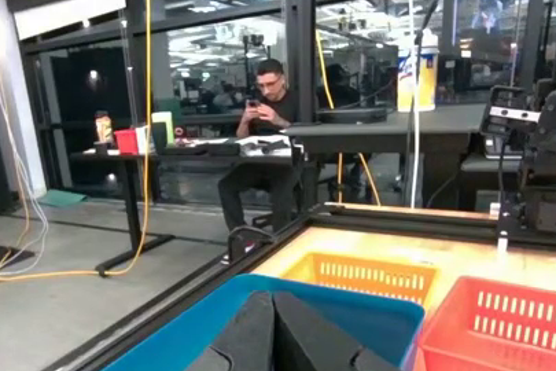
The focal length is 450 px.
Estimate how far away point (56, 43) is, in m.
4.279
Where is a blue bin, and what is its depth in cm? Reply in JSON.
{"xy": [379, 319], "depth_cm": 40.0}
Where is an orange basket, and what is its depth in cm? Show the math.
Pixel: (385, 278)
Edge pixels: (299, 260), (431, 287)
Size in the image = √((431 − 299)² + (287 − 260)²) = 135 px
Physical size ≈ 14.8 cm
Depth = focal length × physical size / size in the image = 450 × 14.8 / 135 = 49.3 cm
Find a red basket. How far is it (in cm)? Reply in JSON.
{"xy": [510, 345], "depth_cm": 42.1}
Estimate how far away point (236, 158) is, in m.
2.265
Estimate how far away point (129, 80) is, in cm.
373.1
